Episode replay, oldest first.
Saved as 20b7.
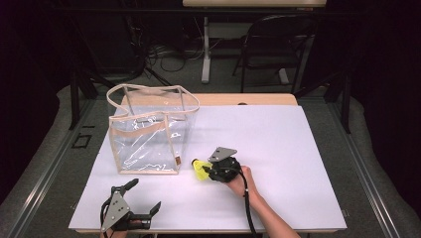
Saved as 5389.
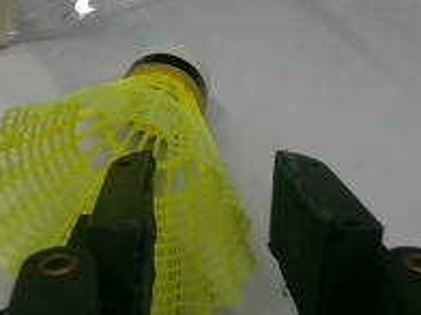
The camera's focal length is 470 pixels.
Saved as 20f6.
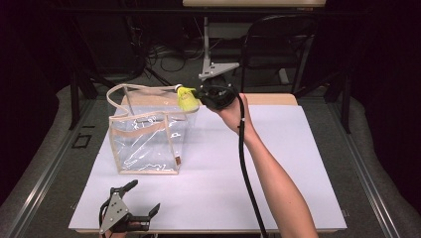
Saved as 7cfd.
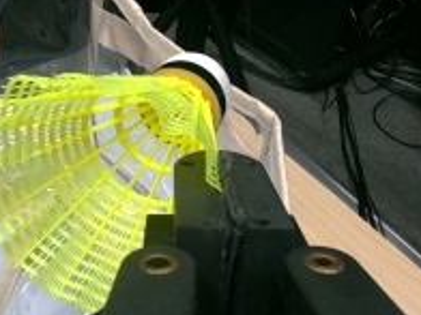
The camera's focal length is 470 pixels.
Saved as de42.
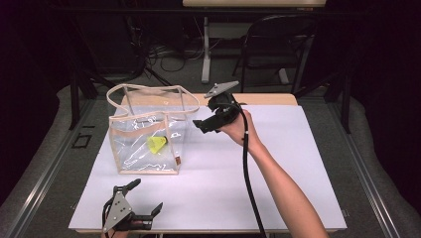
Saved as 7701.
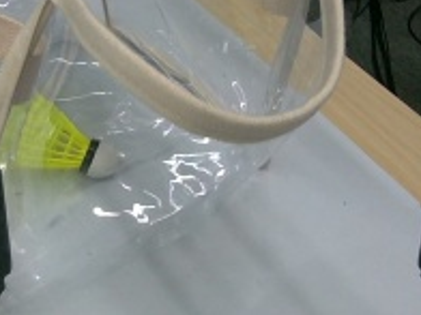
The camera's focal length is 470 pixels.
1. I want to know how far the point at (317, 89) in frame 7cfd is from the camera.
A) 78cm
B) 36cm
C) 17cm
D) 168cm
D
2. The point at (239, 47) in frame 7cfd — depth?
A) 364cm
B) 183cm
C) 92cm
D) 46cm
B
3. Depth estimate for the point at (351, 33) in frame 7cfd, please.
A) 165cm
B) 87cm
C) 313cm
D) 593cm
A
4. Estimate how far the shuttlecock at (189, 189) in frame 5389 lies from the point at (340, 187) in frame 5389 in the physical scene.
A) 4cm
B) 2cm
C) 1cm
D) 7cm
A
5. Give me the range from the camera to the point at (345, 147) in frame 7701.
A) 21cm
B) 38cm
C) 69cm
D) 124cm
B
